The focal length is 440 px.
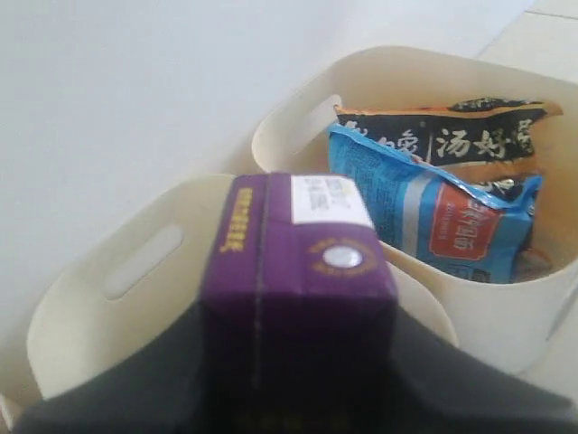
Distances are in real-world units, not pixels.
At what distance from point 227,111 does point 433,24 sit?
0.29 metres

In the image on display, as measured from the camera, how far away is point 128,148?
321mm

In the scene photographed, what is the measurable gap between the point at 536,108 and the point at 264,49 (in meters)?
0.21

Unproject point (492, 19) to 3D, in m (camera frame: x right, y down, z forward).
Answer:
(0.273, -0.236, 0.598)

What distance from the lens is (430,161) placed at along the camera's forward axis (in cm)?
31.9

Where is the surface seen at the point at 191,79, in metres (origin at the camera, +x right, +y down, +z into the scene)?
(-0.071, -0.087, 0.330)

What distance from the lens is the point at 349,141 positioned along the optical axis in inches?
11.00

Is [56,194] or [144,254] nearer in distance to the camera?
[56,194]

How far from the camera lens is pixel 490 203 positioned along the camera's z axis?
0.779ft

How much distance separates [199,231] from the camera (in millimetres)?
377

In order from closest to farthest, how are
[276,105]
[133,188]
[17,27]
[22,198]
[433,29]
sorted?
[17,27], [22,198], [133,188], [276,105], [433,29]

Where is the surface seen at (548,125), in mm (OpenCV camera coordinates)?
(180, -49, 310)

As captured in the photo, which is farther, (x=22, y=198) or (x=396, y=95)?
(x=396, y=95)

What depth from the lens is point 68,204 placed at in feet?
1.01

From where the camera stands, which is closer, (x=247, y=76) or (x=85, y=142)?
(x=85, y=142)

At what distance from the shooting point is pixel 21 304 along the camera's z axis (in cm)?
31.6

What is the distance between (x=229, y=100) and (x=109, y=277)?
16.6 cm

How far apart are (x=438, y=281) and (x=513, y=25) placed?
0.54 m

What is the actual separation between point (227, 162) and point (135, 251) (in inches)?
4.19

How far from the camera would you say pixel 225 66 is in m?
0.35

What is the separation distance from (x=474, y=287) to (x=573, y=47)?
0.48m

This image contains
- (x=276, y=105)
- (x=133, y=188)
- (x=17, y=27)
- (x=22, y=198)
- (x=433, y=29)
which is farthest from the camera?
(x=433, y=29)

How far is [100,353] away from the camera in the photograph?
0.32 m
